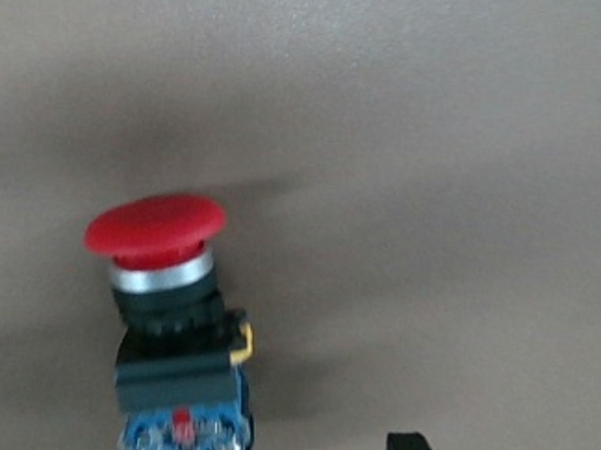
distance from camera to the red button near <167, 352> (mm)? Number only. 191
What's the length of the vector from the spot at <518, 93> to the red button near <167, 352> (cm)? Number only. 12.1
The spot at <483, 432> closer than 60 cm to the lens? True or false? true
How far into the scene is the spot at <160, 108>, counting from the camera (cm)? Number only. 20.2
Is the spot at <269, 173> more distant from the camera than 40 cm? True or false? false
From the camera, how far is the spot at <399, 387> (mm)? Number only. 228
